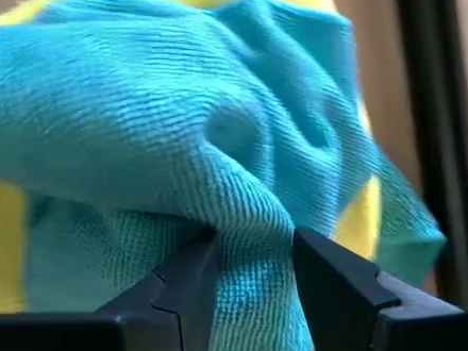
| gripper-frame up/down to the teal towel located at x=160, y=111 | Up by 1.7 in. |
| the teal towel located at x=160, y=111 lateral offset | Left by 1.0 in. |
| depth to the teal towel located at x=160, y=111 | 3.2 in. |
